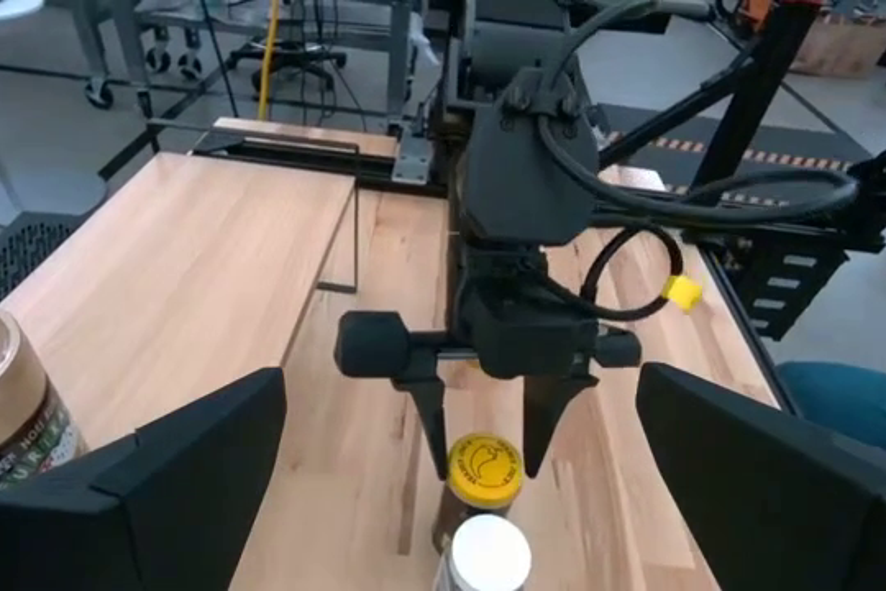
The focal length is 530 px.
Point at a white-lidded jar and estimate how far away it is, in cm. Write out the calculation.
Position in the image: (484, 565)
Edge pixels: (445, 552), (530, 552)
Span in pixels = 530 - 445 = 85 px
True span ≈ 4.8 cm
Depth = focal length * true span / span in pixels = 530 * 4.8 / 85 = 29.9 cm
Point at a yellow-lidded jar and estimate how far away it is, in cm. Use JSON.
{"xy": [484, 478], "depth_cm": 33.1}
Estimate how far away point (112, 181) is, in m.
2.080
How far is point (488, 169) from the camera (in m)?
0.231
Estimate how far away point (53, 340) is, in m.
0.333
